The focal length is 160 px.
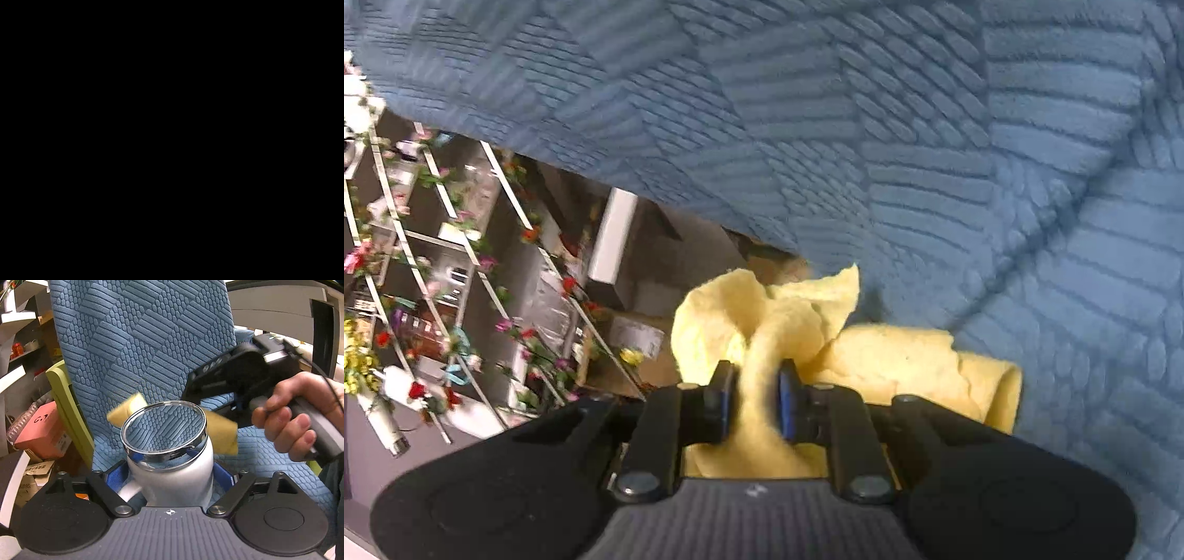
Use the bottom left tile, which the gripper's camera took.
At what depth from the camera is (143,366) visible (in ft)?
0.88

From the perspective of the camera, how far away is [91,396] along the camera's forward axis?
27.0 cm

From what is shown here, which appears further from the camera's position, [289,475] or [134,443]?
[289,475]

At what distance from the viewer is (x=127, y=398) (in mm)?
276

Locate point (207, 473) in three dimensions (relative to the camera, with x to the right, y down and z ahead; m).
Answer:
(0.030, 0.040, 0.123)

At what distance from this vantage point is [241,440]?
259mm

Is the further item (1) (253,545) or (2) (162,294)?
(2) (162,294)

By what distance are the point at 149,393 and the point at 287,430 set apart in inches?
9.02

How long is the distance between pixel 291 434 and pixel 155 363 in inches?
9.38

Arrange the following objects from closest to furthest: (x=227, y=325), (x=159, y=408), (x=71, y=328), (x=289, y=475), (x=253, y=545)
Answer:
(x=253, y=545) < (x=159, y=408) < (x=289, y=475) < (x=71, y=328) < (x=227, y=325)

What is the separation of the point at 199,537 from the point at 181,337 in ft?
0.95

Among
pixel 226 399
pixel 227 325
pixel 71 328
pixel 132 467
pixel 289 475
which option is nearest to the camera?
pixel 132 467

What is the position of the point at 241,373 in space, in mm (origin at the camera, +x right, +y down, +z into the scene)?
(71, -51, 146)

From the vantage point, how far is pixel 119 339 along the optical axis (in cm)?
23.4

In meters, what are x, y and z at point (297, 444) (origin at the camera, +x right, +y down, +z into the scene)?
(0.123, 0.020, 0.120)

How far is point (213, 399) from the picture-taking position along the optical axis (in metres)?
0.31

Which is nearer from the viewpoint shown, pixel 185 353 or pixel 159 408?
pixel 159 408

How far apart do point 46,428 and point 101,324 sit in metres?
0.50

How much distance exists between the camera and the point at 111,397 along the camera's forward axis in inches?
10.69

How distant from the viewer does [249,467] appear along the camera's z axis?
8.43 inches

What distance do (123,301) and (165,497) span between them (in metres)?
0.29

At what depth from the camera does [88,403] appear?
0.27m

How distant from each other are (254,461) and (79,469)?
67.7 cm
